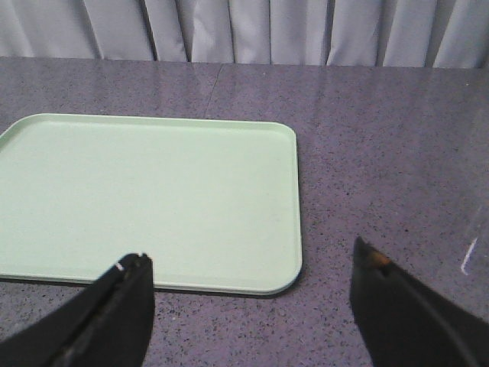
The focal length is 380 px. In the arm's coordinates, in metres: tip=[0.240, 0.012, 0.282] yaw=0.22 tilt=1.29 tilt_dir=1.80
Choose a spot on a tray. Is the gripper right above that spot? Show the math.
Tray: pixel (195, 194)
Where the gripper would land: below the picture
Error right in the picture ~ -0.060 m
Error up in the picture ~ 0.239 m
Picture right, in the arm's axes = (cos(yaw), sin(yaw)) = (cos(0.22), sin(0.22)) = (0.976, 0.218)
Picture up, in the arm's axes = (-sin(yaw), cos(yaw)) = (-0.218, 0.976)
Move = error right * picture right + error up * picture up = -0.060 * (0.976, 0.218) + 0.239 * (-0.218, 0.976) = (-0.111, 0.220) m
New position = tip + move = (0.240, 0.012) + (-0.111, 0.220) = (0.129, 0.232) m
Distance to move = sqrt((-0.111)**2 + 0.220**2) = 0.246 m
Lined up (within 0.02 m)? 0.246 >= 0.02, so no
